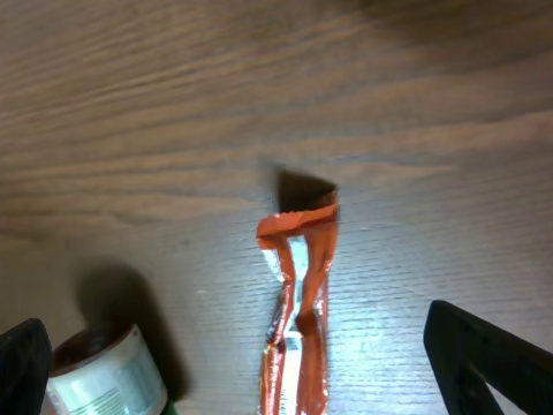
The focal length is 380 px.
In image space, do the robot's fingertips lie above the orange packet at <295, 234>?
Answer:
no
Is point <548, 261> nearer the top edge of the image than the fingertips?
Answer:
yes
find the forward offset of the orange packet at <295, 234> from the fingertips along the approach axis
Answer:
10.8 cm
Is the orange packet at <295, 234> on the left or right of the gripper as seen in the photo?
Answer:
right
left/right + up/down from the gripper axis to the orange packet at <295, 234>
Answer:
right: 3.7 cm, down: 2.8 cm
